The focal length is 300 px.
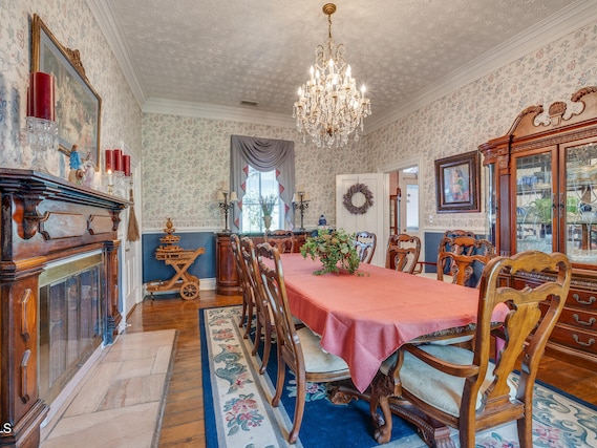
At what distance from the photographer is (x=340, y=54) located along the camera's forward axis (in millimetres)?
3323

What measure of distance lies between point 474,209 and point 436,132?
126 cm

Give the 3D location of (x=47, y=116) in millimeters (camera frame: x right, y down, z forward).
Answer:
(-1175, -500, 1362)

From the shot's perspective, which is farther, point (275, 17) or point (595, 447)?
point (275, 17)

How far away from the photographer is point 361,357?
129 cm

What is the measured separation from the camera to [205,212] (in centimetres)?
491

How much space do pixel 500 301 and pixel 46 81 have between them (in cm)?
214

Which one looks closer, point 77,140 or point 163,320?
point 77,140

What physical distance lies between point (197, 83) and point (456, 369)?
4.33m

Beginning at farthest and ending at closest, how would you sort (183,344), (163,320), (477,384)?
(163,320)
(183,344)
(477,384)

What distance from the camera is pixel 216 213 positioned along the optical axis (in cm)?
497

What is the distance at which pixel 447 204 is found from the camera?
4.05m

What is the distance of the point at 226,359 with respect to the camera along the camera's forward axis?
2447mm

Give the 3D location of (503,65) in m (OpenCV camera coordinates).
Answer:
(2.27, -1.76, 3.34)

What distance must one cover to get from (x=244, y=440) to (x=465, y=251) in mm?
3317

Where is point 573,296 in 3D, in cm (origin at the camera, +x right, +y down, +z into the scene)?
(221, 58, 243)

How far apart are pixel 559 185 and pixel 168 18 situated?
3760 mm

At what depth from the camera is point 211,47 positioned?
3233 millimetres

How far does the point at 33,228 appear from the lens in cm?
132

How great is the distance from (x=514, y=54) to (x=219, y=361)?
13.9 feet

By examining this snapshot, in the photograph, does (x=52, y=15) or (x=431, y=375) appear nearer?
(x=431, y=375)

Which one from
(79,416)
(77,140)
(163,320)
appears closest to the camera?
(79,416)

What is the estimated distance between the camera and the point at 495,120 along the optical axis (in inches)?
135
